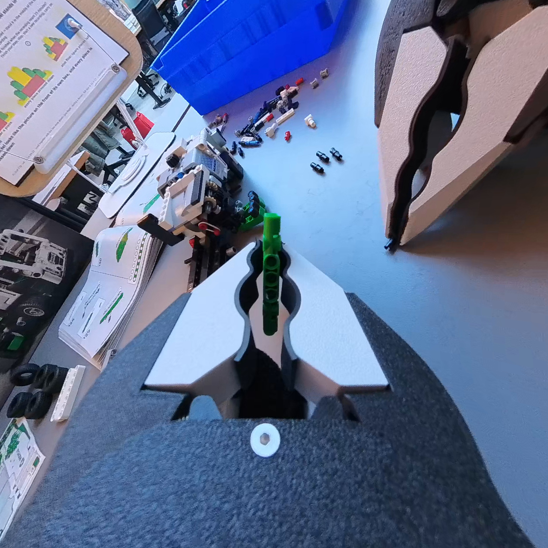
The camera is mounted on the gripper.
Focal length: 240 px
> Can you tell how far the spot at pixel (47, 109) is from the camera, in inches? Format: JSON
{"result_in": 14.5}
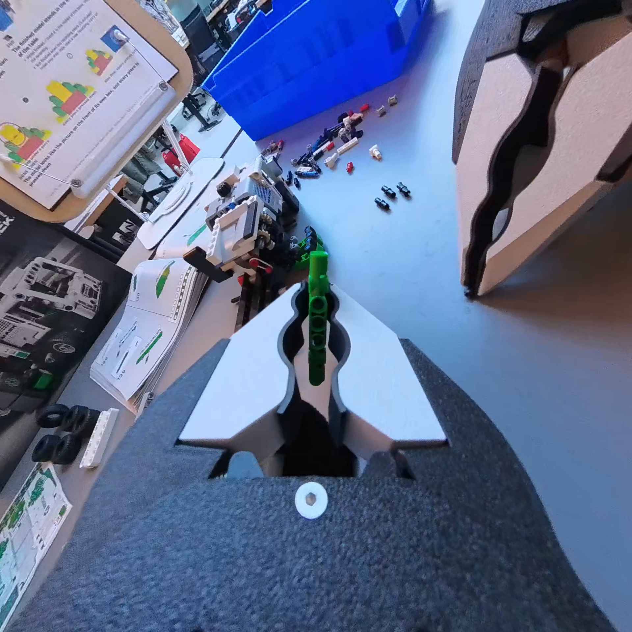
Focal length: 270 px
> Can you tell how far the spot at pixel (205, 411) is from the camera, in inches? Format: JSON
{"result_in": 2.8}
